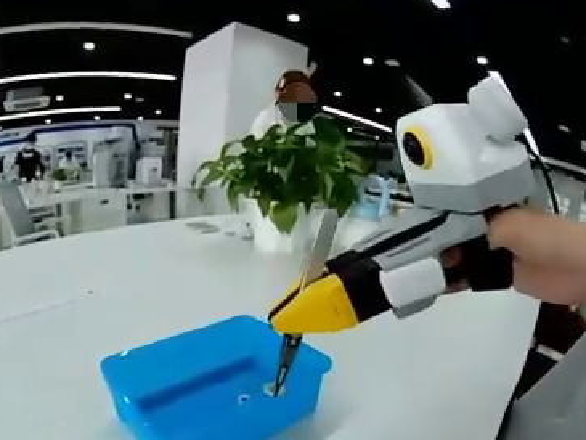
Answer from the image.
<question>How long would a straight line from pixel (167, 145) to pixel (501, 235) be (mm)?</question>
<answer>5534 mm</answer>
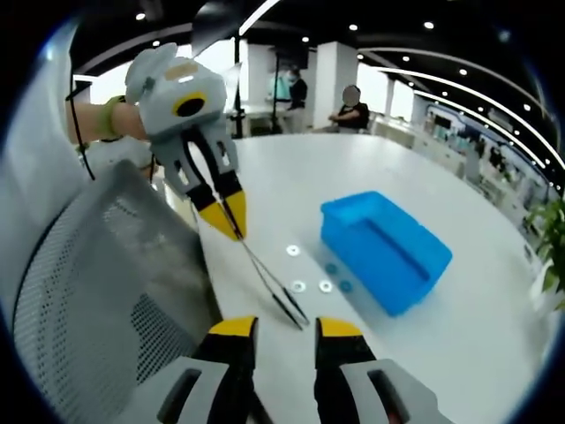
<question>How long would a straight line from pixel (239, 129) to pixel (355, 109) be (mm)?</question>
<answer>1725 mm</answer>
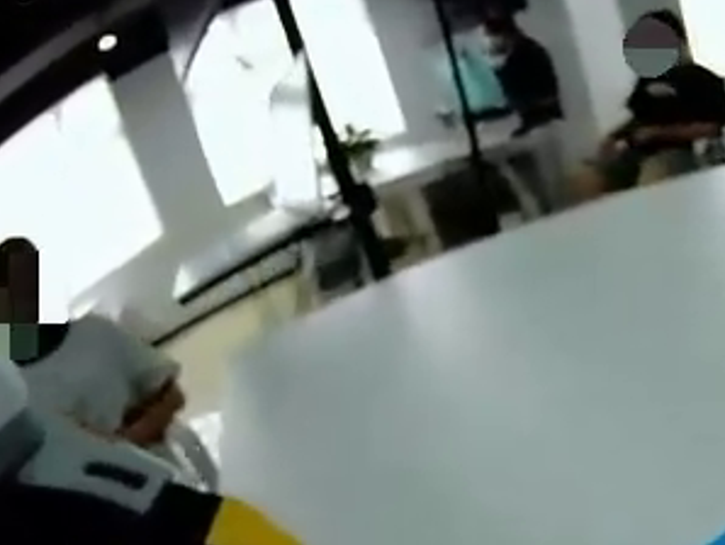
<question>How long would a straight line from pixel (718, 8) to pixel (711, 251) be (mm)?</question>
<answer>4991 mm</answer>
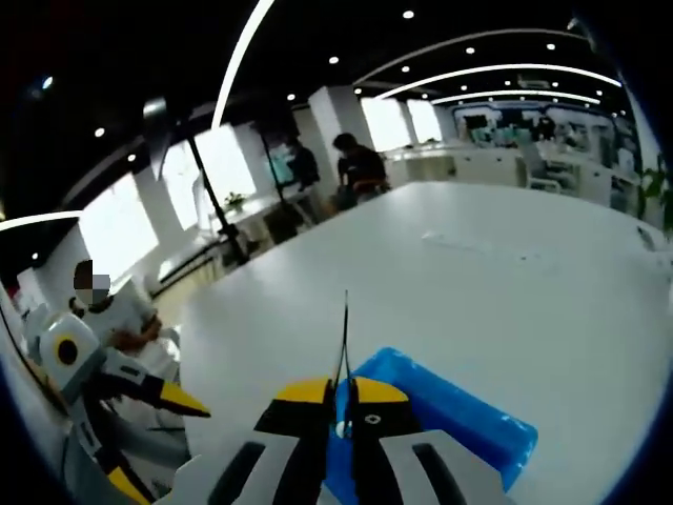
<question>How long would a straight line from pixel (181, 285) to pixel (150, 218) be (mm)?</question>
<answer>1434 mm</answer>
